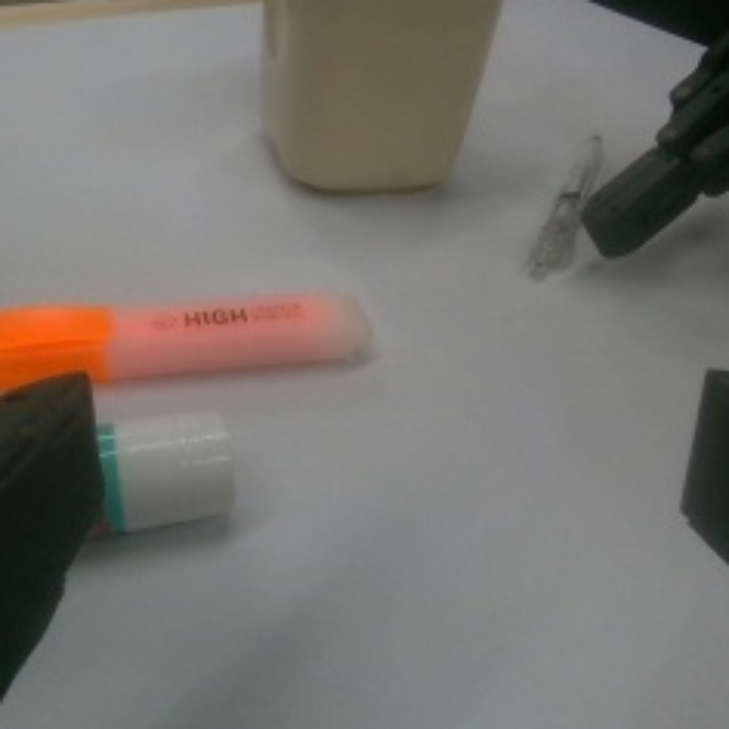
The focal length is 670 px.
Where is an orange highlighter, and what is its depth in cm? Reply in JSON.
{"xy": [26, 344], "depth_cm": 18.8}
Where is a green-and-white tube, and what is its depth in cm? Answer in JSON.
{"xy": [165, 455], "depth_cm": 15.4}
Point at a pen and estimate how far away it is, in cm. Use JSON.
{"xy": [551, 248], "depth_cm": 28.8}
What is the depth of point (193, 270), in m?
0.244
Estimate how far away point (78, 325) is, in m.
0.195
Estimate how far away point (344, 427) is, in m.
0.200
